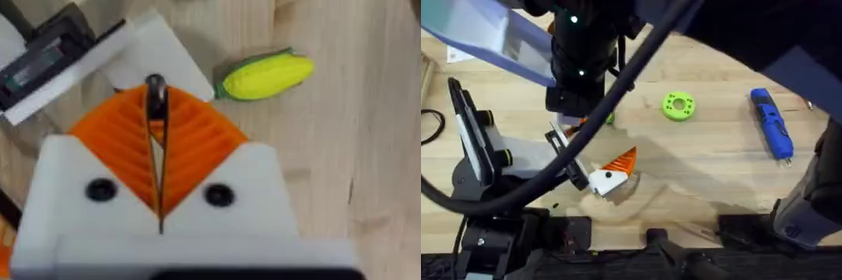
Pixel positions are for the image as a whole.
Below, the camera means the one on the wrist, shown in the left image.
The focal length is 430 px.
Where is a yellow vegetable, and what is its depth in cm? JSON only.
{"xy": [266, 73], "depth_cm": 38.0}
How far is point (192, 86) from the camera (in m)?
0.219
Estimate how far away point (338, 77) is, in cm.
41.4
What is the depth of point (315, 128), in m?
0.426
